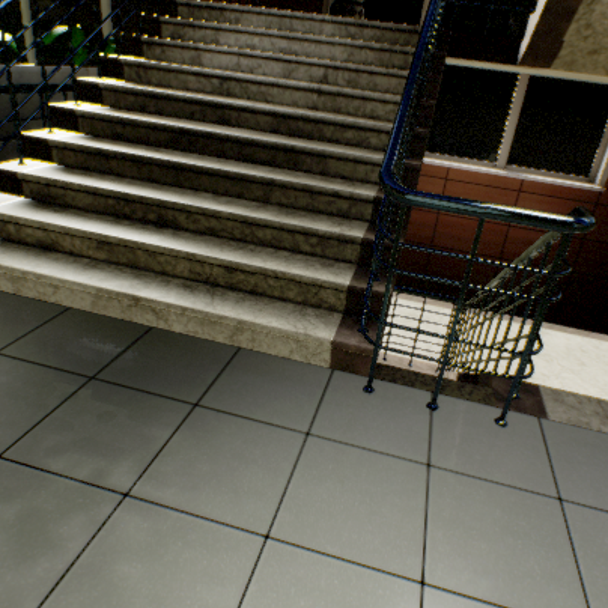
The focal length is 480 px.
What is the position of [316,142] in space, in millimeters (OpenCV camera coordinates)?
(95, -1145, 3351)

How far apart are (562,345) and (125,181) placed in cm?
596

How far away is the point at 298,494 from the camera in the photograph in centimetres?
174

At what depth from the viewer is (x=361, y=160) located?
3073 millimetres

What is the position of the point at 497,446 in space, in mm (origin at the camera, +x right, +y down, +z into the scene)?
(832, 606, 2048)

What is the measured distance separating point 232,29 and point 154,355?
10.0ft

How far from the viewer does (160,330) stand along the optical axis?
262 cm

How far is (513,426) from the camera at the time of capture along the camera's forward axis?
7.13ft

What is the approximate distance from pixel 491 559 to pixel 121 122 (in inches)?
135

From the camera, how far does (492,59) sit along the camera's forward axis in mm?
4029

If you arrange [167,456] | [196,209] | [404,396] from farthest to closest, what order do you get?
[196,209] → [404,396] → [167,456]

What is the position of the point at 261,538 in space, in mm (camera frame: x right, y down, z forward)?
(-133, 744, 1577)

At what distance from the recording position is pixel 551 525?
1.71m

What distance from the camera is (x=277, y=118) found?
3.42 meters

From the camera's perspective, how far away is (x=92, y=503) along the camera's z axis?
64.7 inches

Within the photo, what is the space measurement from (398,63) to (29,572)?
3.94 m

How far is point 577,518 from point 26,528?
73.3 inches

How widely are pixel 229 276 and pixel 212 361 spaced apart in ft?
1.79

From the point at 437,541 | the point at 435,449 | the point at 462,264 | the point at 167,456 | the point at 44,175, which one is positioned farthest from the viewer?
the point at 462,264

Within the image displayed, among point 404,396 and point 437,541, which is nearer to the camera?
point 437,541

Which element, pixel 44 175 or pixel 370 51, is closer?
pixel 44 175

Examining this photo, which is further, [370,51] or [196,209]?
[370,51]

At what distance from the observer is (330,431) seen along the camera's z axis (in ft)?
6.70
